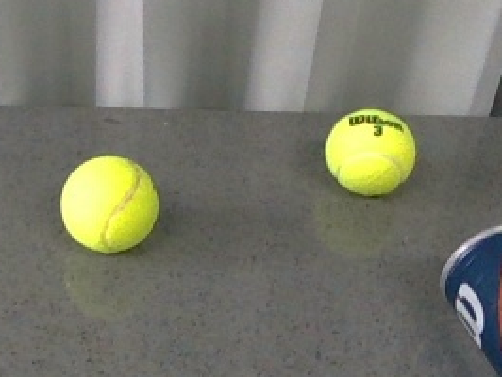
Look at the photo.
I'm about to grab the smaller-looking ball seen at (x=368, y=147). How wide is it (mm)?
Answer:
roughly 68 millimeters
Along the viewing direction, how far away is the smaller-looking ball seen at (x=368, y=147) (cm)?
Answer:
roughly 57 centimeters
